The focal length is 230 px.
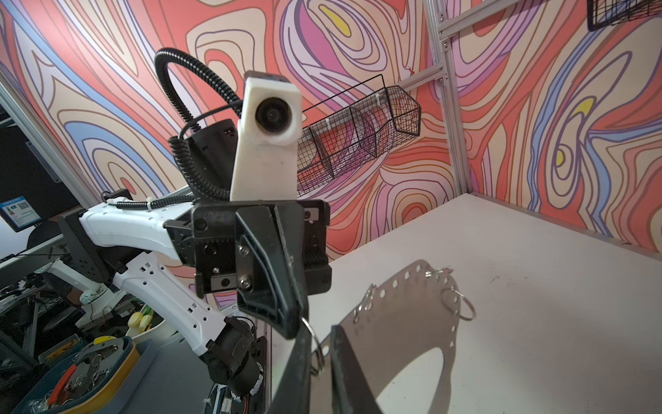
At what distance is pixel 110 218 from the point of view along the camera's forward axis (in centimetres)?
32.1

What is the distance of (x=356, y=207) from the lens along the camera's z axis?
30.36 inches

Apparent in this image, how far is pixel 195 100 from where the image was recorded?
60.0 cm

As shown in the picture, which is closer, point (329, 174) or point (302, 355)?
point (302, 355)

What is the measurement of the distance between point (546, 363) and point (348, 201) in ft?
1.76

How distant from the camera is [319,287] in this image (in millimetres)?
182

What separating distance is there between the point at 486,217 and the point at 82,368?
1.16 meters

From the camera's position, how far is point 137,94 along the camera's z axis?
0.57 m

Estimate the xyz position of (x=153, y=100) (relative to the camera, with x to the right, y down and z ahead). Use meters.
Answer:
(-0.415, -0.252, 0.584)

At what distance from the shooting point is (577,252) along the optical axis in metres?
0.45

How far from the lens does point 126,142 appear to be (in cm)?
60.0

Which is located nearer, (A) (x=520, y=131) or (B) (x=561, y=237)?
(B) (x=561, y=237)

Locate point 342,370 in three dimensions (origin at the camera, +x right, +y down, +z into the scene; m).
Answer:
(0.007, 0.045, 0.068)

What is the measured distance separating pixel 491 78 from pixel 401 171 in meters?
0.31

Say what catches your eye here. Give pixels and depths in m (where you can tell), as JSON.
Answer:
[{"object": "tabletop", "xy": [537, 305], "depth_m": 0.399}, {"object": "keyring", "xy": [472, 306]}]

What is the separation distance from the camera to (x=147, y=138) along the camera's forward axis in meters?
0.61

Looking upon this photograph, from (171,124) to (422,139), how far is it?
2.406ft

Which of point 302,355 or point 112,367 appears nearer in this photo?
point 302,355
